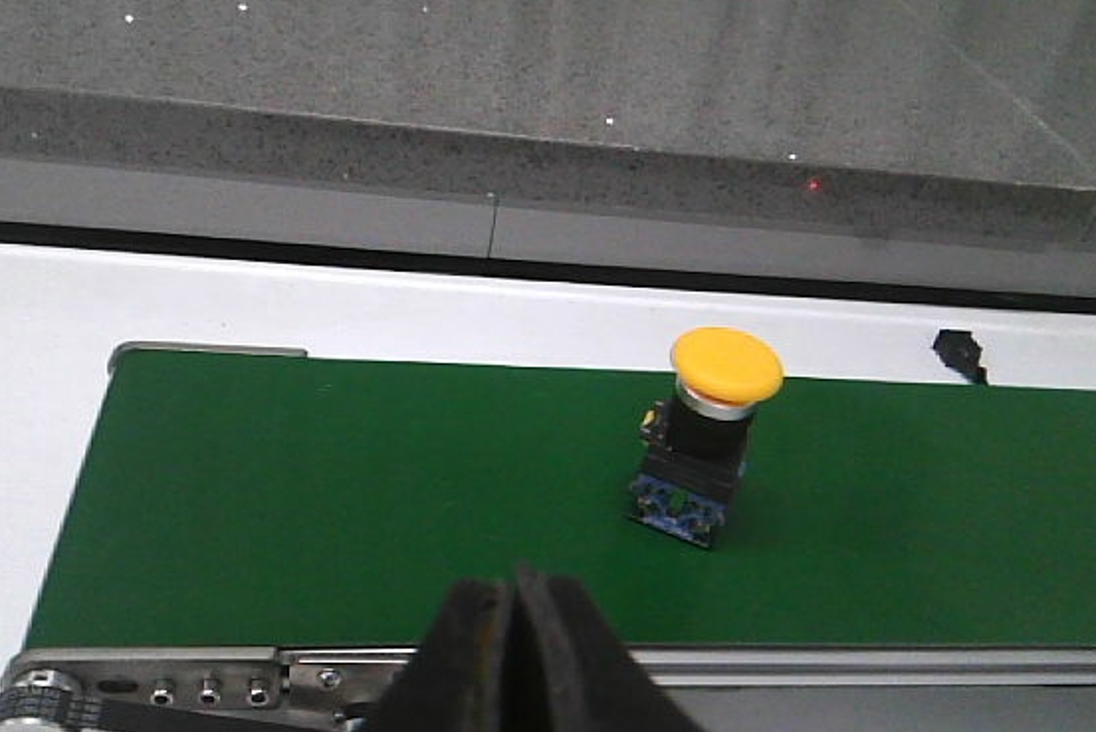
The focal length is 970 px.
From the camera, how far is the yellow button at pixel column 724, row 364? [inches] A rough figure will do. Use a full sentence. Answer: From where the picture was taken, the yellow button at pixel column 724, row 364 is about 13in away.
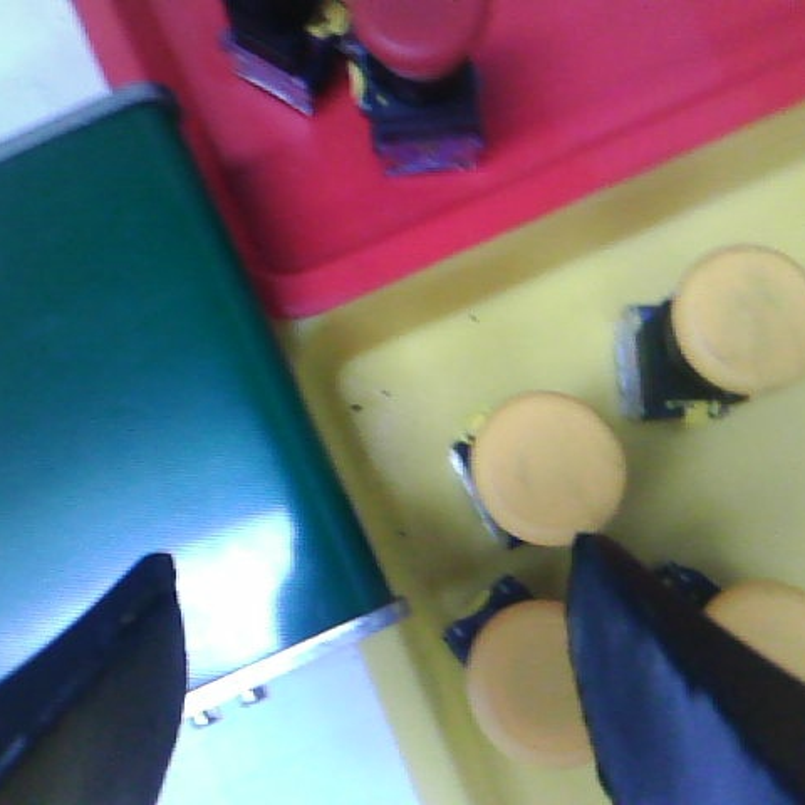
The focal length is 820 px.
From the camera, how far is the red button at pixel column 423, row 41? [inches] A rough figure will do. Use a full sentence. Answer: From where the picture was taken, the red button at pixel column 423, row 41 is about 9in away.
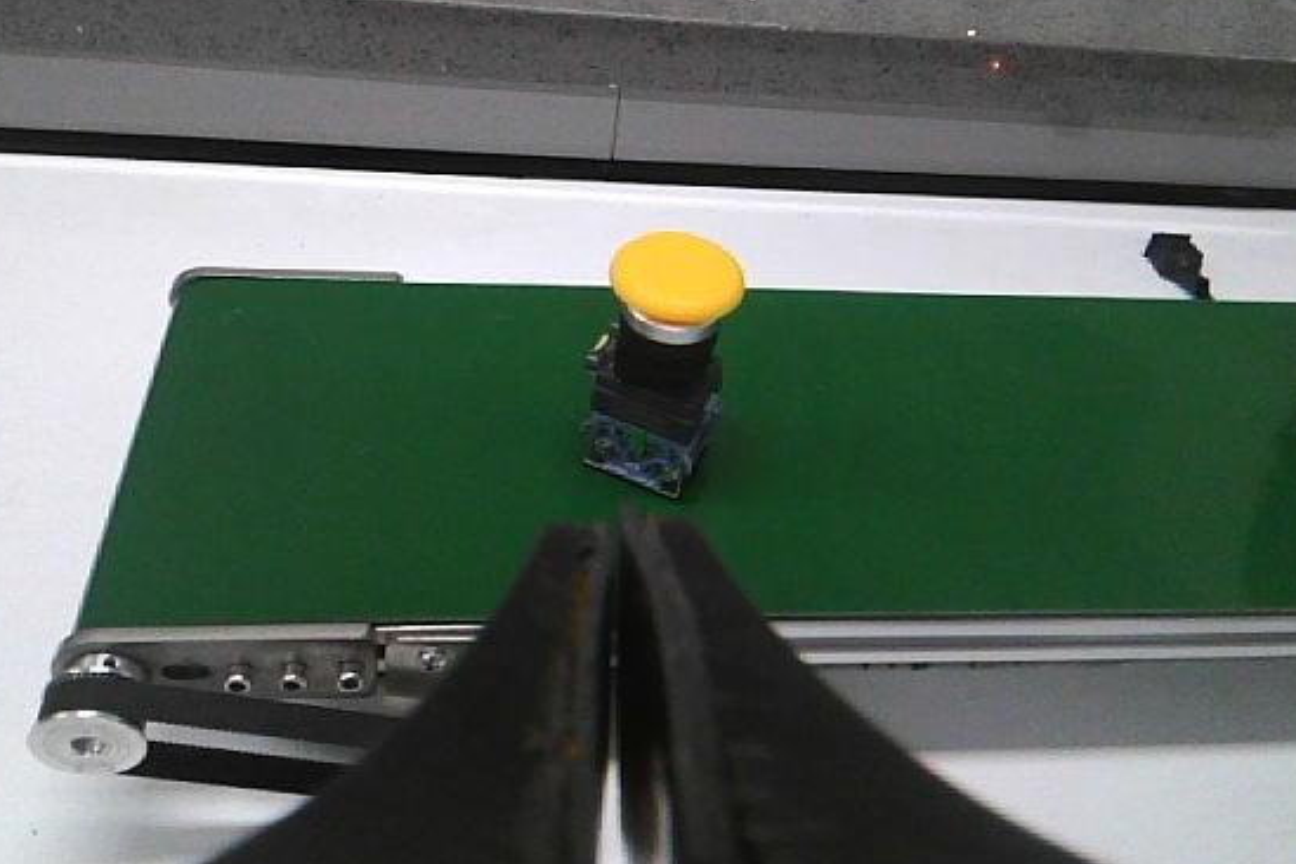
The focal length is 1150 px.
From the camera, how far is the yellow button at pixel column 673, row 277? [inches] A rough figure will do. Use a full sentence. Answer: From where the picture was taken, the yellow button at pixel column 673, row 277 is about 12in away.
